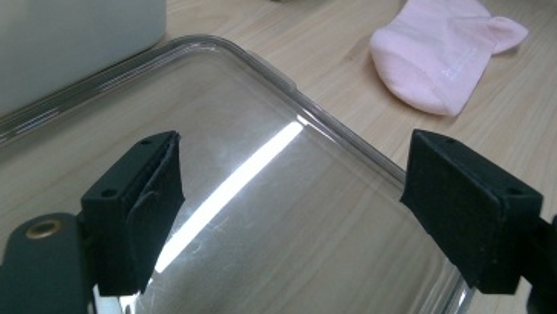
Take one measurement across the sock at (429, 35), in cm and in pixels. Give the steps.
Actual span: about 8.6 cm
Edge pixels: (401, 10), (480, 79)
Span in the image = sqrt((480 - 401)^2 + (79 - 10)^2) = 105 px
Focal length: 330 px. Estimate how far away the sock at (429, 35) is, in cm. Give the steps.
Depth = focal length * actual span / span in the image = 330 * 8.6 / 105 = 27.0 cm
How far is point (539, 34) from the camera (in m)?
0.299
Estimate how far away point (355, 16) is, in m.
0.271
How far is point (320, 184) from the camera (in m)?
0.170
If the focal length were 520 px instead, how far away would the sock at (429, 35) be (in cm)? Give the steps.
Depth = focal length * actual span / span in the image = 520 * 8.6 / 105 = 42.6 cm
